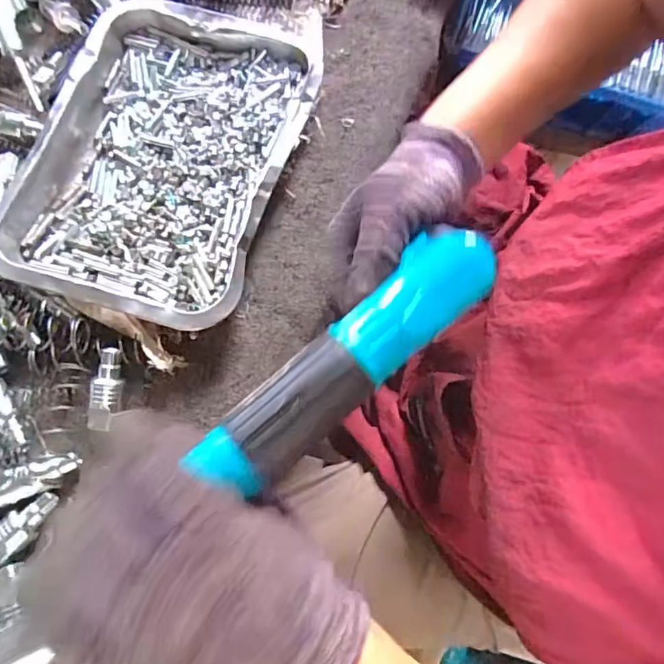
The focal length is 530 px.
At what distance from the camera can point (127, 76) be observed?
0.420 m

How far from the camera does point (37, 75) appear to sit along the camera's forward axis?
0.423 m

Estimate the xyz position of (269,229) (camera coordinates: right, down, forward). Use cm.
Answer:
(-4.8, -7.8, 39.7)

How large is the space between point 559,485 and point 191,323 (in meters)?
0.229

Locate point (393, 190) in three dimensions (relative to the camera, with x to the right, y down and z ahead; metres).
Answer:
(0.033, -0.075, 0.280)

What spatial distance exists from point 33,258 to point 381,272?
25.4 centimetres

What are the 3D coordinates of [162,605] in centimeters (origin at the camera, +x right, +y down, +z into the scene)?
(-5.8, 9.3, 17.9)

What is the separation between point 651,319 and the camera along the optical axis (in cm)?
21.4

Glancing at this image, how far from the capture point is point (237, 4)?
0.459 metres

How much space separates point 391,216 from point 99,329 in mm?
219

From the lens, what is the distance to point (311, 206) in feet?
1.313

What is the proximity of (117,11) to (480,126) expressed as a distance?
0.313 m

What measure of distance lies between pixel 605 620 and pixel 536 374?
0.339 feet

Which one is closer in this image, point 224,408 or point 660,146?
point 660,146

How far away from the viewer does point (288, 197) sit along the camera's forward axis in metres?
0.403

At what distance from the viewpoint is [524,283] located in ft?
0.891

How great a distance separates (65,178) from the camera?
0.395 m

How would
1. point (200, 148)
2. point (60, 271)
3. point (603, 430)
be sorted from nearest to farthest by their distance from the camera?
point (603, 430) < point (60, 271) < point (200, 148)

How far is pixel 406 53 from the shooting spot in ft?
1.475

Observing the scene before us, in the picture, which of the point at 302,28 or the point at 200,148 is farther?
the point at 302,28

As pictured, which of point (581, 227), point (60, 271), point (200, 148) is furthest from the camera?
point (200, 148)

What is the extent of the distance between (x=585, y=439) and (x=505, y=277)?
9.3cm

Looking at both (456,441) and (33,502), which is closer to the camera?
(33,502)
